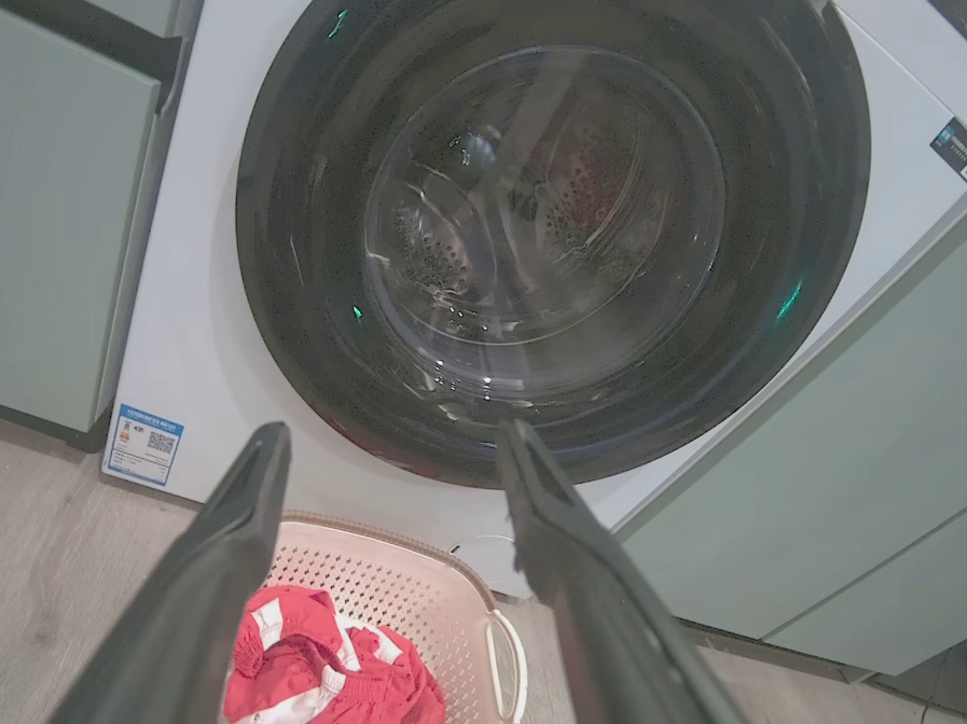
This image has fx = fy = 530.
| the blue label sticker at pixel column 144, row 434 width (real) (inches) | 3 |
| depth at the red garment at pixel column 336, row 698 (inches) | 19 |
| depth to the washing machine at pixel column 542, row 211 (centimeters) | 46 |
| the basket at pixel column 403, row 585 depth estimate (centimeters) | 62 |
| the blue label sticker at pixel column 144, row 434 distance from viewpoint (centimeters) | 59 |
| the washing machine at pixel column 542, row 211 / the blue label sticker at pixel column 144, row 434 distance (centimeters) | 48 |
